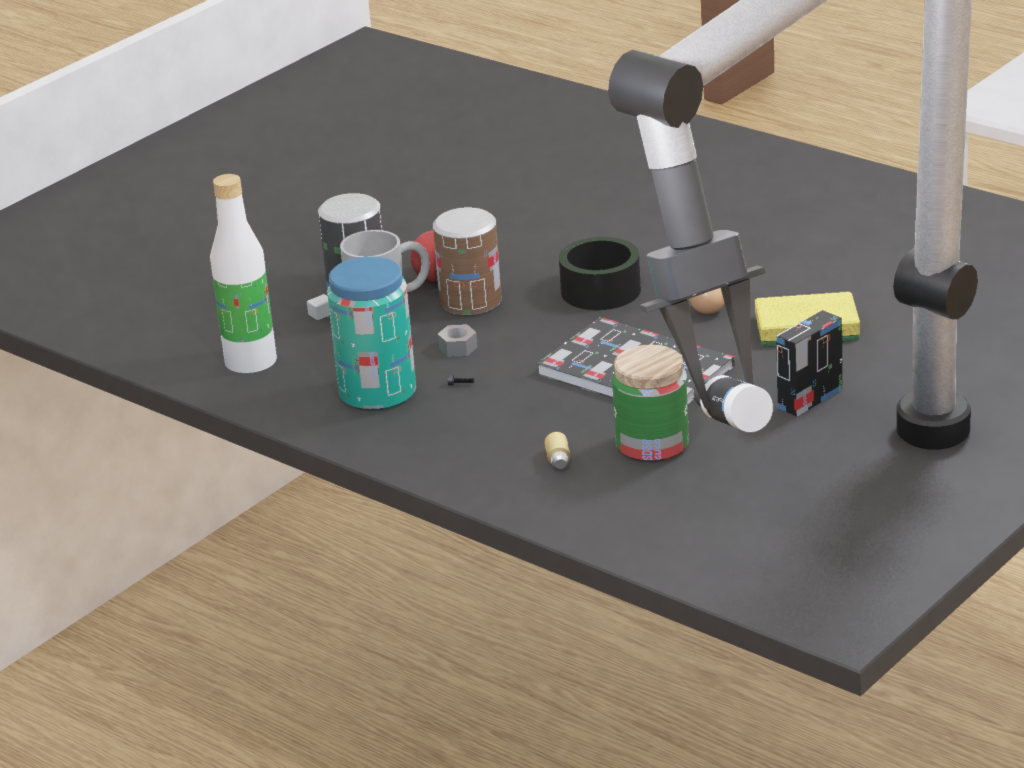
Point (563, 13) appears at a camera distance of 5.6 m.
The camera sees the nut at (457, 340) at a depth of 3.0 m.
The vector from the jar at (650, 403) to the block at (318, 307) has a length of 0.5 m.
